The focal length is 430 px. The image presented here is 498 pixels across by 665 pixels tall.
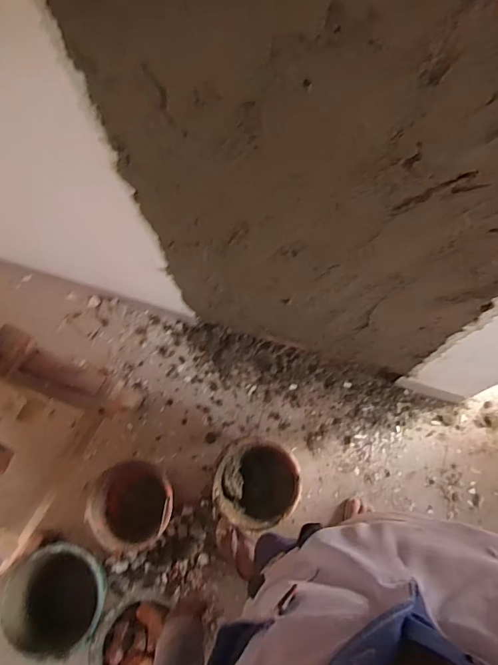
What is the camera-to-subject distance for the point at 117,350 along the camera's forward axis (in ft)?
5.068

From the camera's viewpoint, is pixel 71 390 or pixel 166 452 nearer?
pixel 71 390

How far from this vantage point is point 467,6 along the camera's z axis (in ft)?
1.314

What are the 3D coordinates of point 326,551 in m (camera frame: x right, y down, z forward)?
(0.068, 0.191, 0.372)

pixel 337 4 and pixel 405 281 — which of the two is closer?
pixel 337 4

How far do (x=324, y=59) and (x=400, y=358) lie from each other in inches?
35.08

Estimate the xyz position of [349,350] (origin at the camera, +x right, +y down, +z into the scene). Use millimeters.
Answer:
(297, 52, 1262)

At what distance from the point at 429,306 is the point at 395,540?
2.098ft

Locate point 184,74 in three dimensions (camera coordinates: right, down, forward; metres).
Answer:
(-0.087, -0.348, 0.574)

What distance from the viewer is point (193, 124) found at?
2.120 feet

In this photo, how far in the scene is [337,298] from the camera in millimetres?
1010

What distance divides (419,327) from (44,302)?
1333 mm

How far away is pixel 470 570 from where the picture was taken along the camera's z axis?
0.987 feet

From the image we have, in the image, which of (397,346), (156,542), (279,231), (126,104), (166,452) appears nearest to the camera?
(126,104)

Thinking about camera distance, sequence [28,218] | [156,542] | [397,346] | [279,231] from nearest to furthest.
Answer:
[279,231] → [397,346] → [156,542] → [28,218]

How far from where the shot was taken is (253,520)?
3.928 feet

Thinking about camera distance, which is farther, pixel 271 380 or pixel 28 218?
pixel 28 218

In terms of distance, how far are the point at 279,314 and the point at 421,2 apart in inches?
34.42

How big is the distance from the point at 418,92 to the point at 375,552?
0.483m

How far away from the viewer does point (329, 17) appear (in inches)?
17.73

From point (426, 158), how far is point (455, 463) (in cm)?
109.9

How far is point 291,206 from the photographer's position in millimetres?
752

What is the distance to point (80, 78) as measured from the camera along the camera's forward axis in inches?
24.92
